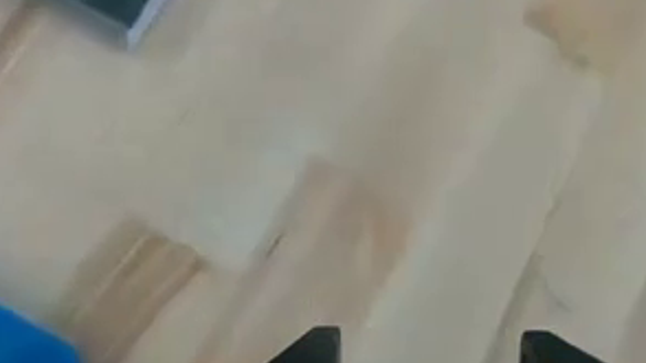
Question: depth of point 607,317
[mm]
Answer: 257

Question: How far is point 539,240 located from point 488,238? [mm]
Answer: 20

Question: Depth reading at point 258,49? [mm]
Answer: 252

